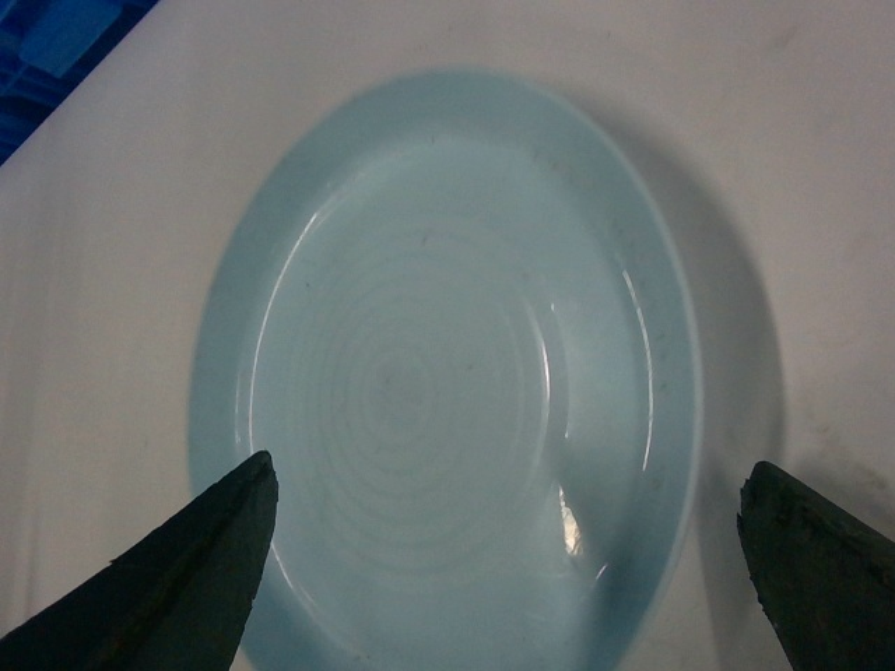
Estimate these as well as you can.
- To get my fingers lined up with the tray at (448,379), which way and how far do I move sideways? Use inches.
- 0.5 in left.
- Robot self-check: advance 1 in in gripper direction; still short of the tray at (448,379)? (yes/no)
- Yes.
